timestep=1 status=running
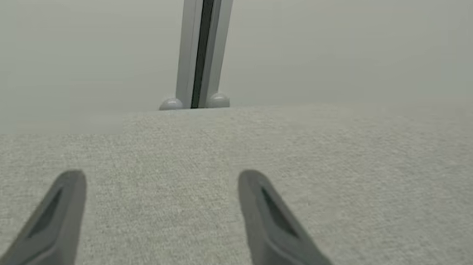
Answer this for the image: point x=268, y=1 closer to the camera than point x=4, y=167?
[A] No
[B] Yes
A
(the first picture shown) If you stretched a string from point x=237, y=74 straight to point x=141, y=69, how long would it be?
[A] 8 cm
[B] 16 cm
B
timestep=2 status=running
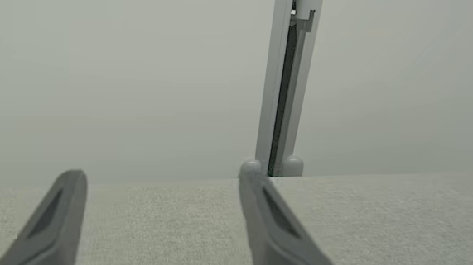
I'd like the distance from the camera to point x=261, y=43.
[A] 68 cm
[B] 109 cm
A
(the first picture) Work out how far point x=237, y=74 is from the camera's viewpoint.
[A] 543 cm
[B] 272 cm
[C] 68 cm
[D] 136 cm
C
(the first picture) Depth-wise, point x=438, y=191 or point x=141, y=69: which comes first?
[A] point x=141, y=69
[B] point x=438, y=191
B
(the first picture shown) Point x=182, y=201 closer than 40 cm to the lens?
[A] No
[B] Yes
B
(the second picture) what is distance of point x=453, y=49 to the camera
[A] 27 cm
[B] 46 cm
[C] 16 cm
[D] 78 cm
D
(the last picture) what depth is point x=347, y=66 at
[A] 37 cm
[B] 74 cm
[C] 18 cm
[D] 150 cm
B
